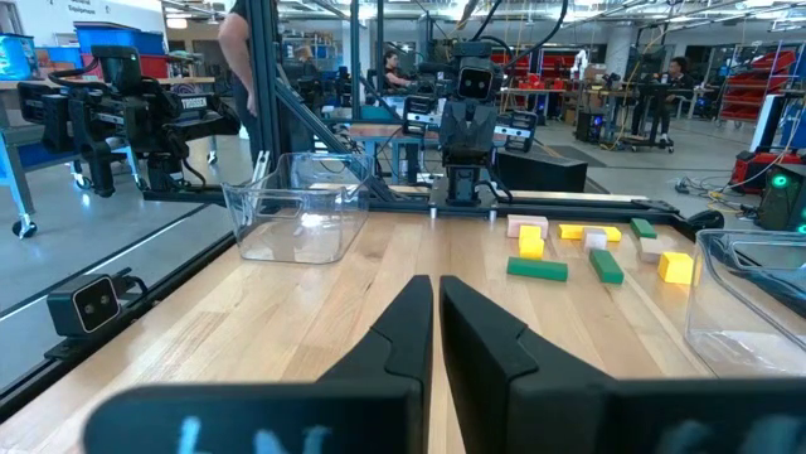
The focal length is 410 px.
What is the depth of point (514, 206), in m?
0.738
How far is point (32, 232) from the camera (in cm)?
263.1
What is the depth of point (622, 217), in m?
0.713
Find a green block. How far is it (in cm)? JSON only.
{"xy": [535, 269], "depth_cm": 51.9}
